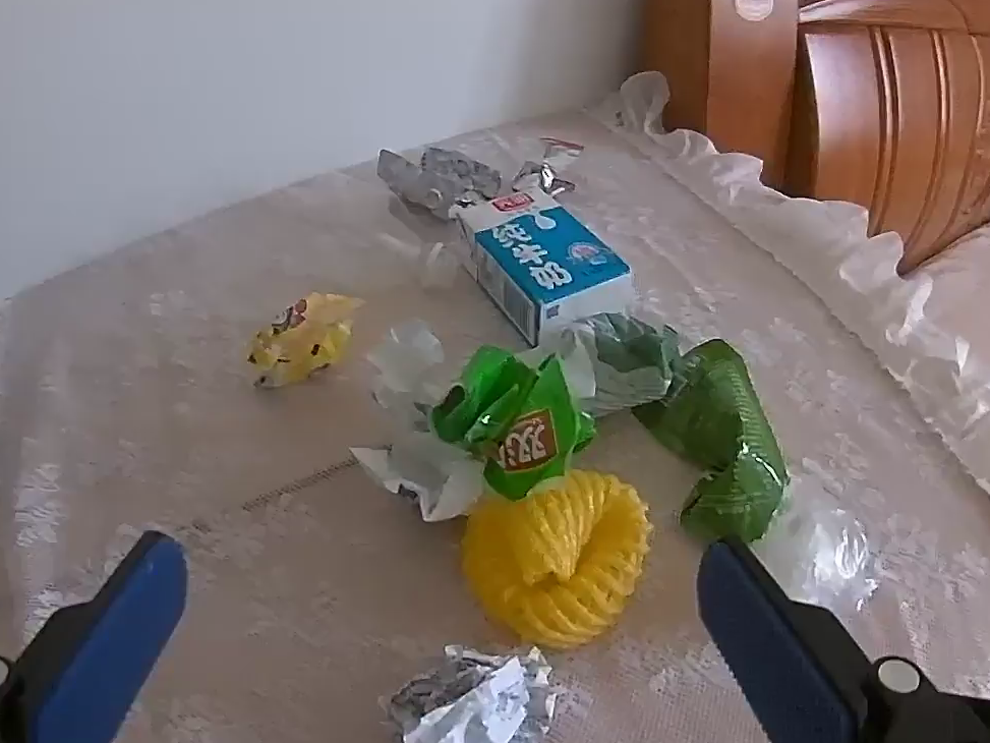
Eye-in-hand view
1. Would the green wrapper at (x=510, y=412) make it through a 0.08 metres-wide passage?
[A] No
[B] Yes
B
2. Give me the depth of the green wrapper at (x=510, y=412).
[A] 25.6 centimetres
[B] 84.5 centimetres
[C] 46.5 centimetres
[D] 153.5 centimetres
A
